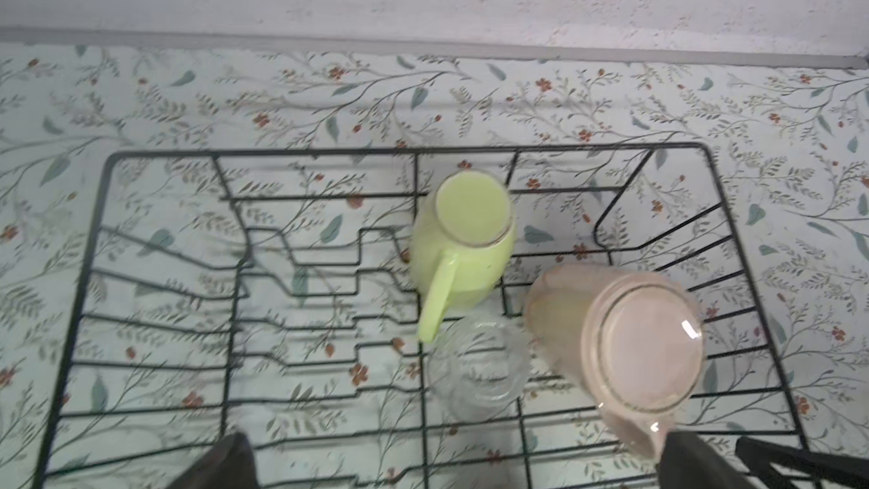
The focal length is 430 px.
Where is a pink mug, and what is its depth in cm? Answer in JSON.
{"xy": [614, 325], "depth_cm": 25.0}
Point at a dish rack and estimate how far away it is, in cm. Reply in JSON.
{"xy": [245, 312], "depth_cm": 36.6}
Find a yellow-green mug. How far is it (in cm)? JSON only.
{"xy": [464, 223], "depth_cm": 28.2}
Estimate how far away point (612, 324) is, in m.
0.25
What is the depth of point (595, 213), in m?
0.45
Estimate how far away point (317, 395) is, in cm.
34.9
